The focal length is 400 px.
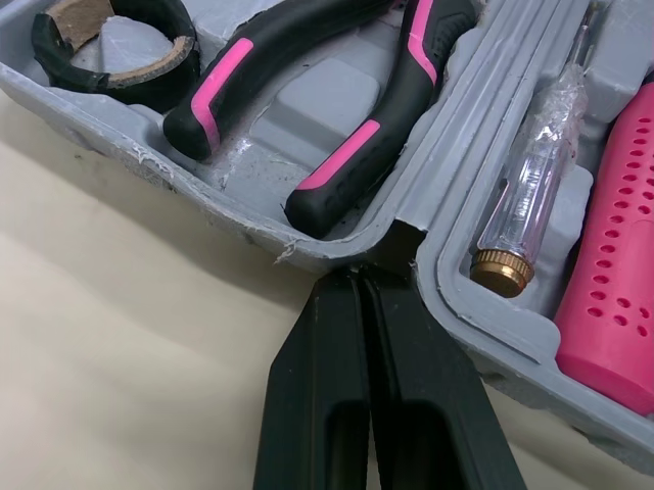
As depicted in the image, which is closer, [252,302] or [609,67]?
[252,302]

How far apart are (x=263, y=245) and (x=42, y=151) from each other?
0.217ft

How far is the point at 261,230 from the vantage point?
85 millimetres

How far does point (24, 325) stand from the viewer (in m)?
0.09

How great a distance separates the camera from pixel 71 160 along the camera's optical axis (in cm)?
10.4

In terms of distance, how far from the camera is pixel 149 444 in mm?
81

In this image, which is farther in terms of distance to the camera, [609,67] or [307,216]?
[609,67]

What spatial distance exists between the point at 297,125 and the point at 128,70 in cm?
4.4

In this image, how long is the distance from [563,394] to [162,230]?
93mm

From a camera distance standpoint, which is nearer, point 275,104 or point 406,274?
point 406,274

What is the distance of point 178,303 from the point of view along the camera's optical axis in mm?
93

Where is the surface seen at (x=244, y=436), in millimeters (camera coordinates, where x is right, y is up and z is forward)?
(-17, -40, 84)

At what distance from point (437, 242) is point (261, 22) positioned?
74mm

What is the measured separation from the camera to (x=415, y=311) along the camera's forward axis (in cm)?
7.3

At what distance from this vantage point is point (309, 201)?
9.1 cm

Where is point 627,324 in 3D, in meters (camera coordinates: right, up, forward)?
(0.060, -0.015, 0.079)

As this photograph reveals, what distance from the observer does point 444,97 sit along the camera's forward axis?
10.0 centimetres
